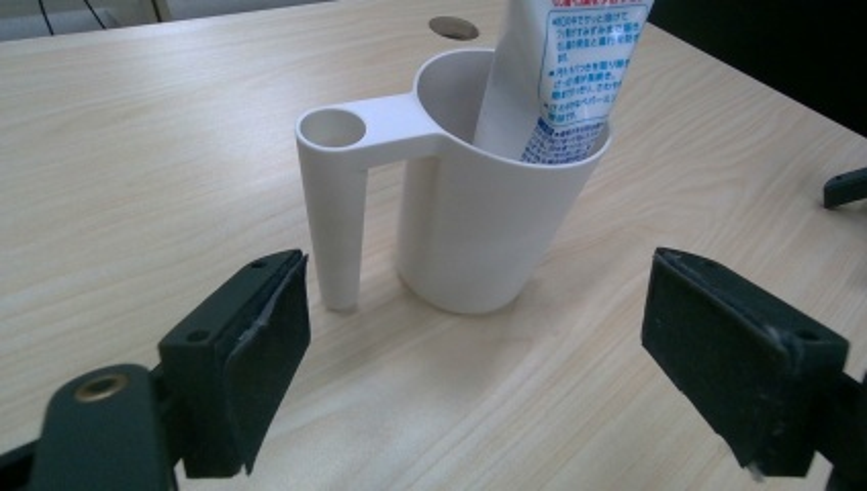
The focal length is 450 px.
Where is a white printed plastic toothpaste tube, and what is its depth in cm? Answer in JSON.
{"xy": [569, 37], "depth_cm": 12.9}
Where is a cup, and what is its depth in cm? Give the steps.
Position in the image: (485, 203)
Opposite edges: (308, 205), (597, 162)
Size in the image = √((597 - 308)² + (205 - 162)²) = 292 px
Actual size ≈ 10.0 cm
Distance = focal length × actual size / size in the image = 450 × 10.0 / 292 = 15.4 cm
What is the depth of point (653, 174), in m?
0.319
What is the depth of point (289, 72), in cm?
32.7
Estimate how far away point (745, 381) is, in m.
0.069
